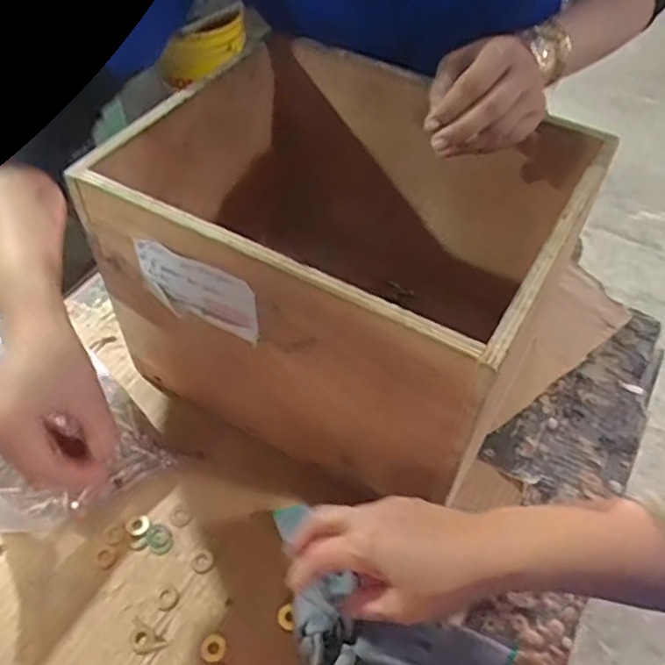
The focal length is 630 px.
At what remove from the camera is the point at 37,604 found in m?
0.493

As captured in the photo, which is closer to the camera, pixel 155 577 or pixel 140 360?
pixel 155 577

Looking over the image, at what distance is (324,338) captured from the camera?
415 mm

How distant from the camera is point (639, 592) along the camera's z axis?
35.1cm

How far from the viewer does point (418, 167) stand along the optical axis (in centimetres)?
59.7

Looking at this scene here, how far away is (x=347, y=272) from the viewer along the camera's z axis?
2.313 ft

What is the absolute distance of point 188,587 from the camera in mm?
500

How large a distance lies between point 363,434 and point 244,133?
0.328 m

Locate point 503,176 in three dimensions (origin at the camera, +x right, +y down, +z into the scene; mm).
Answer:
(147, -134, 547)

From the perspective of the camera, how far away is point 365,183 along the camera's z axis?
64.4 centimetres

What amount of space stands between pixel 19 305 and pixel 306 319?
19.3 centimetres

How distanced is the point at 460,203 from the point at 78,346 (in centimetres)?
36.4

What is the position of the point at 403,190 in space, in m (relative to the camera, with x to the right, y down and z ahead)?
(0.070, -0.140, 0.628)

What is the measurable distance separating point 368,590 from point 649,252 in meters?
1.971

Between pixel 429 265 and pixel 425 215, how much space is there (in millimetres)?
56

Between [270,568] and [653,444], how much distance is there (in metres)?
1.340

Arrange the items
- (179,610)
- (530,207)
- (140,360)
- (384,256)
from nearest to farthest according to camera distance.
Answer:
(179,610)
(530,207)
(140,360)
(384,256)

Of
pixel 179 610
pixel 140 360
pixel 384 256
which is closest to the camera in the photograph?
pixel 179 610

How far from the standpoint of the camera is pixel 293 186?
67.3cm

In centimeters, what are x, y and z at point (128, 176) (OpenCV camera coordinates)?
(-15.8, -12.0, 49.0)

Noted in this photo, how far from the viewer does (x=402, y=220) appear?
0.648 meters

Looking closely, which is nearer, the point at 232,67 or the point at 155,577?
the point at 155,577

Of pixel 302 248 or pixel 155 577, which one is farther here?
pixel 302 248
